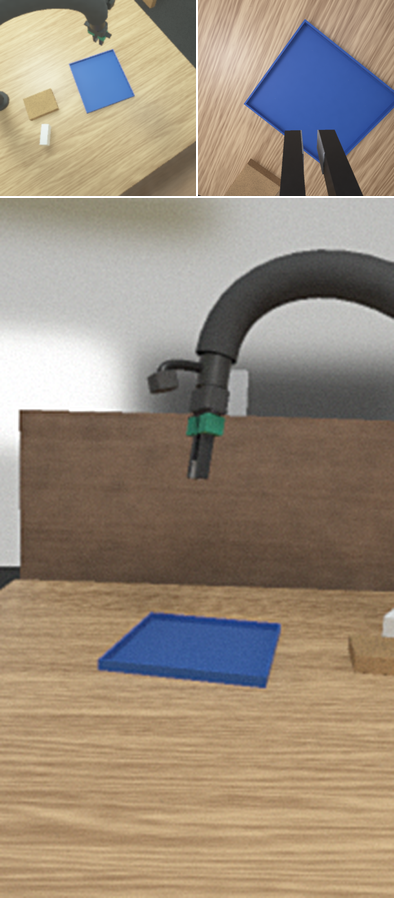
depth to point column 330, row 99:
35.9 cm
distance from camera to the box near column 254, row 182:
38.9 cm
the tray near column 321, row 92 → the box near column 254, row 182 length:
26.4 cm
range to point column 368, row 61:
34.1 cm
distance camera to the tray near column 321, row 92:
35.7 cm
closest to lens, point column 330, row 165 or point column 292, row 52:
Point column 330, row 165
distance from point column 377, row 174 to point column 368, row 61:
25.9 cm
